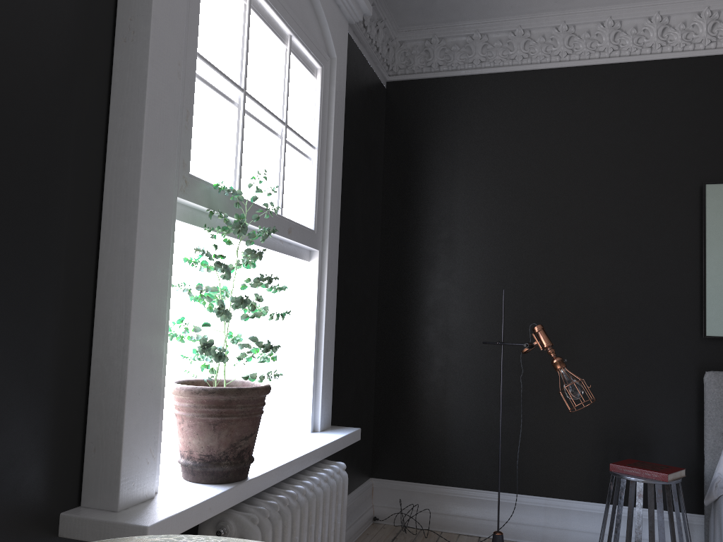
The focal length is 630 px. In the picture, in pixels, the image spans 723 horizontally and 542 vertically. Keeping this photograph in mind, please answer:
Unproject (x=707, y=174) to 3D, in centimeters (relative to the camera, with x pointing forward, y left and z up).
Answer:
(439, -242, 76)

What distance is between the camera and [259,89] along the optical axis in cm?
277

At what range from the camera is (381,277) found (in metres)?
5.02

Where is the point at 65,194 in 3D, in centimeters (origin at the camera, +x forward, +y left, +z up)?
(180, 85, 26)

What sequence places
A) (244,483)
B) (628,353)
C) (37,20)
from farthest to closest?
(628,353) > (244,483) > (37,20)

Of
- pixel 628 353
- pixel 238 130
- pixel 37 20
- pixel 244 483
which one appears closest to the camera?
pixel 37 20

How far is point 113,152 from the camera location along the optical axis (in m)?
1.94

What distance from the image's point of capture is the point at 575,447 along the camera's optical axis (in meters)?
4.49

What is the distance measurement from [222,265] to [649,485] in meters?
3.26

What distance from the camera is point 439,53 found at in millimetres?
4976

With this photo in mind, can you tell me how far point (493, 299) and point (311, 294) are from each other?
1.83 meters

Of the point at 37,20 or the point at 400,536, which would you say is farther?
the point at 400,536

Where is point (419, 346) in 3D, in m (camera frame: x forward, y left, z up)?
(4.88, -0.45, -0.49)

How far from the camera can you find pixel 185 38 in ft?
7.12

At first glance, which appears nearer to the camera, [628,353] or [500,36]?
[628,353]

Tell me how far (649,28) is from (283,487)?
4.08 metres

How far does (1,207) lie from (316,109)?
2.10 metres

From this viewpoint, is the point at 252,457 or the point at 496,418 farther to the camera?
the point at 496,418

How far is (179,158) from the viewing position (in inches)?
84.6

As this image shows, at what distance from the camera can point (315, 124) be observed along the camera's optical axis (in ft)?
11.2

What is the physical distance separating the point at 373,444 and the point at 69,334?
3.43 metres

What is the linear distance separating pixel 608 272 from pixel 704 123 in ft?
4.05

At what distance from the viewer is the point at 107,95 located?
196 cm
